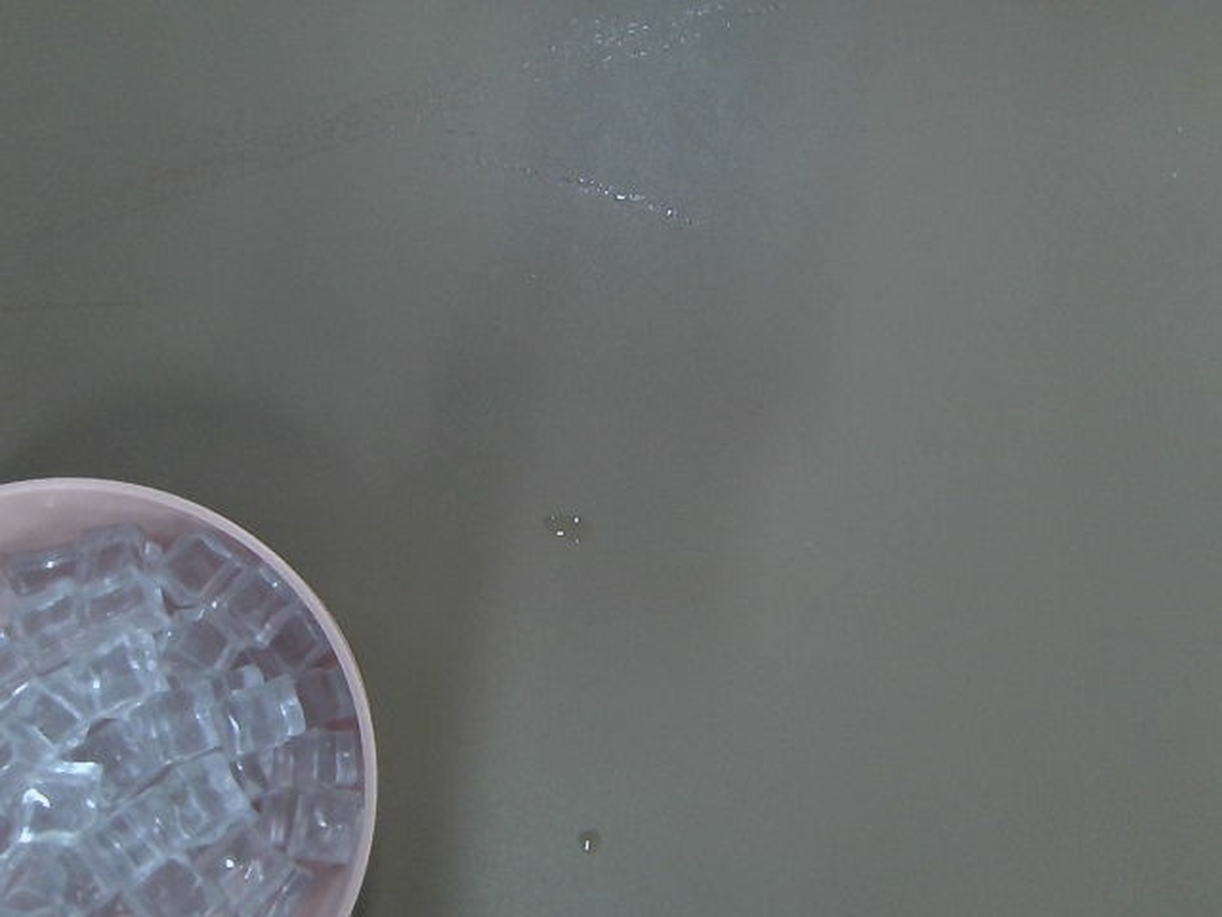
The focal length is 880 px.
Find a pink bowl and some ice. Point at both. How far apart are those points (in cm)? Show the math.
Pink bowl: pixel (44, 514), depth ~ 30.9 cm
Ice: pixel (256, 717), depth ~ 31.9 cm
Difference in the image plane ~ 10.2 cm
Depth difference = 31.9 - 30.9 = 1.0 cm
Straight-line distance = sqrt(difference in the image plane**2 + depth difference**2) = sqrt(10.2**2 + 1.0**2) = 10.2 cm
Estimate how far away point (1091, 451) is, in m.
0.414
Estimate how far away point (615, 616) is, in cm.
38.9
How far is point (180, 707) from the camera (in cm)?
31.4
